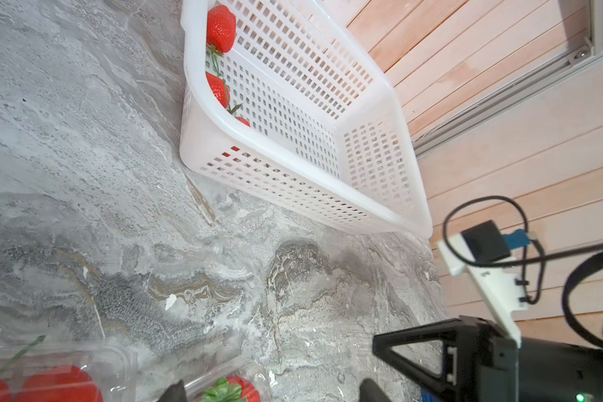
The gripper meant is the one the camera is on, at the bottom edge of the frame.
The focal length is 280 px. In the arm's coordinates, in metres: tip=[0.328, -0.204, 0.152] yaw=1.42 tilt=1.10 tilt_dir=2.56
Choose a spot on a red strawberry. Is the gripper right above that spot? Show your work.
Red strawberry: pixel (222, 21)
Spot straight below the gripper: (142, 390)
Gap right in the picture ≈ 0.000 m
Gap up in the picture ≈ 0.343 m
Picture right, in the arm's axes = (cos(yaw), sin(yaw)) = (cos(1.42), sin(1.42)) = (0.150, 0.989)
Picture up, in the arm's axes = (-sin(yaw), cos(yaw)) = (-0.989, 0.150)
Move = gap right * picture right + gap up * picture up = 0.000 * (0.150, 0.989) + 0.343 * (-0.989, 0.150) = (-0.339, 0.051) m
Goal = tip + move = (0.328, -0.204) + (-0.339, 0.051) = (-0.011, -0.153) m
Length of the move = sqrt((-0.339)^2 + 0.051^2) = 0.343 m
Lined up (within 0.02 m)? 0.343 >= 0.02, so no
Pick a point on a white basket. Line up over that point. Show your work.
White basket: pixel (321, 155)
Spot straight below the gripper: (142, 390)
Gap right in the picture ≈ 0.207 m
Gap up in the picture ≈ 0.307 m
Picture right, in the arm's axes = (cos(yaw), sin(yaw)) = (cos(1.42), sin(1.42)) = (0.150, 0.989)
Picture up, in the arm's axes = (-sin(yaw), cos(yaw)) = (-0.989, 0.150)
Move = gap right * picture right + gap up * picture up = 0.207 * (0.150, 0.989) + 0.307 * (-0.989, 0.150) = (-0.273, 0.251) m
Goal = tip + move = (0.328, -0.204) + (-0.273, 0.251) = (0.055, 0.047) m
Length of the move = sqrt((-0.273)^2 + 0.251^2) = 0.371 m
Lined up to begin with (within 0.02 m)? 0.371 >= 0.02, so no
